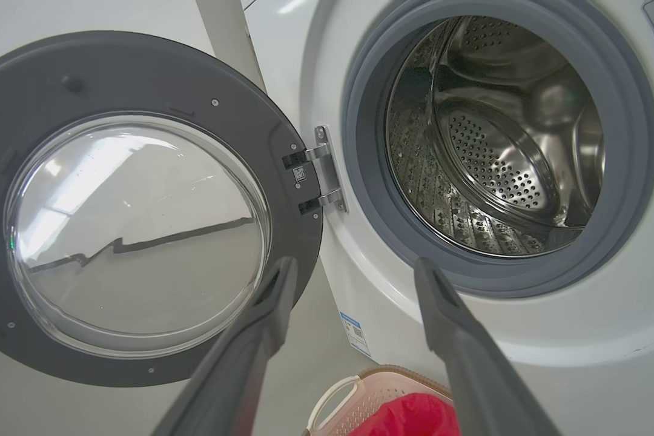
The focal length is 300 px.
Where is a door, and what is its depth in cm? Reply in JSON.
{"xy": [141, 67], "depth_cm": 29.9}
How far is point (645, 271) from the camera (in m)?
0.223
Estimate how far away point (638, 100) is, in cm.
18.3
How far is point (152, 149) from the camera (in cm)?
31.5
